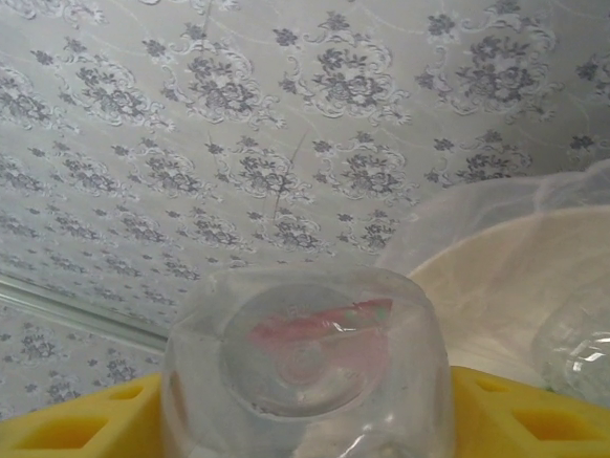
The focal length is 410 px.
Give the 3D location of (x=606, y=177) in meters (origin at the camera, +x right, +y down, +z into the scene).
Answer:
(0.104, -0.018, 0.140)

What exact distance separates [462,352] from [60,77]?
333mm

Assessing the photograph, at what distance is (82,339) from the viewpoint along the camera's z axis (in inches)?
26.08

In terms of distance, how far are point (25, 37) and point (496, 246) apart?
31.6cm

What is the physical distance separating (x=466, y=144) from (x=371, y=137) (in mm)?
66

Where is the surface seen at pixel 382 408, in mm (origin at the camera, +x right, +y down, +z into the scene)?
(14, 32, 73)

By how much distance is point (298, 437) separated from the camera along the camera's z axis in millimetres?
70

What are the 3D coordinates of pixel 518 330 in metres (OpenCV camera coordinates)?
(0.125, 0.060, 0.237)

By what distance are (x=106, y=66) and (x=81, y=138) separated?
0.090 m

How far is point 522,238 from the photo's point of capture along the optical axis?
0.174 meters

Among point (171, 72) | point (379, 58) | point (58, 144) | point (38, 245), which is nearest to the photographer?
point (379, 58)

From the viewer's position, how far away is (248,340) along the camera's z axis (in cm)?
8.1

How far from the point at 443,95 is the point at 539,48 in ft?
0.180

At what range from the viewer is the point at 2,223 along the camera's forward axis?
48.9 centimetres

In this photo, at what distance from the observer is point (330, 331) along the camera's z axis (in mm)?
81

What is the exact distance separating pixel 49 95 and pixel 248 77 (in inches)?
6.37

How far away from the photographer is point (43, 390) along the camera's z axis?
1.994ft

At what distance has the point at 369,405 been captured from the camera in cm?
7.3

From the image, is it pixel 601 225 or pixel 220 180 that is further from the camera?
pixel 220 180

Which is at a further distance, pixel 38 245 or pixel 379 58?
pixel 38 245

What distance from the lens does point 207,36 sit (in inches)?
9.80

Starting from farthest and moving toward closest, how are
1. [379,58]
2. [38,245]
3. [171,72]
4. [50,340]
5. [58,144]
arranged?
[50,340]
[38,245]
[58,144]
[171,72]
[379,58]

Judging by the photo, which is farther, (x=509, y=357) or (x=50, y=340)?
(x=50, y=340)
